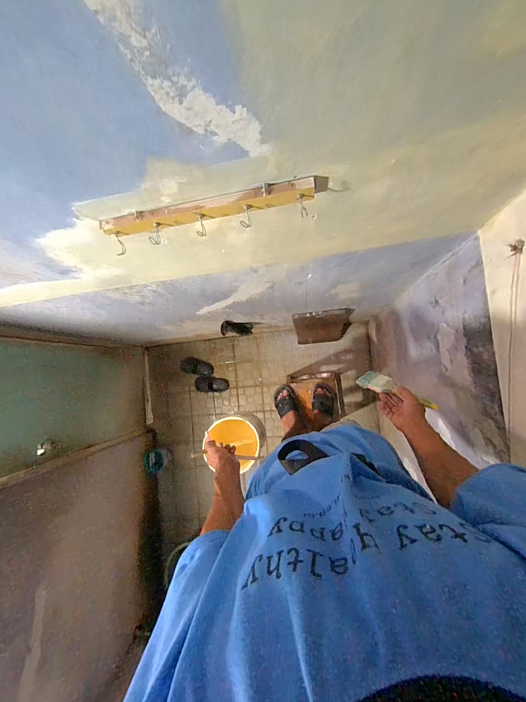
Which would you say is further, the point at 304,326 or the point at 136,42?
the point at 304,326

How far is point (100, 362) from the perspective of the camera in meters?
1.94

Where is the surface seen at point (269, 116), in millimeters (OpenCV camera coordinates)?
(8, -285, 338)

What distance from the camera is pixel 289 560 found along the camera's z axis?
0.23 meters

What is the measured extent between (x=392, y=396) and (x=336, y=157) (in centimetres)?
54.9

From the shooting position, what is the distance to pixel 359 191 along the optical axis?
1.668 ft

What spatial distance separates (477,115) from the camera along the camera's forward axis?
0.37 meters

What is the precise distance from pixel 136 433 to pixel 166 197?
2.20 m

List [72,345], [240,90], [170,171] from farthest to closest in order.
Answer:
[72,345] > [170,171] > [240,90]

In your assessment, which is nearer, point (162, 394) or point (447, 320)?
point (447, 320)

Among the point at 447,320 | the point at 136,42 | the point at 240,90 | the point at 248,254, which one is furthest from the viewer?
the point at 447,320

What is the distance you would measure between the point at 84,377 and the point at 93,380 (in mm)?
71

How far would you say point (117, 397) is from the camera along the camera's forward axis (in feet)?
6.81

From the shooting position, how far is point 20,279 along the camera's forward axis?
74.9cm

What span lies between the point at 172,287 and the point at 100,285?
0.22 m

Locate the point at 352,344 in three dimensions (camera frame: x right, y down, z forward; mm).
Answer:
(666, -49, 2058)

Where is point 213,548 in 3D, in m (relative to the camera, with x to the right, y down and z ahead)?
(-0.060, 0.238, 0.335)

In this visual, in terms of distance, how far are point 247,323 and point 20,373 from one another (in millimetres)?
1244

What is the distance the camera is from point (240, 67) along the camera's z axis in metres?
0.28

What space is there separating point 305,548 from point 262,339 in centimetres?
196.6

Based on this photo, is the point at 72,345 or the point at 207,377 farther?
the point at 207,377

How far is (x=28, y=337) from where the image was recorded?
1.48 meters

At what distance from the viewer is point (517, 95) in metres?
0.35
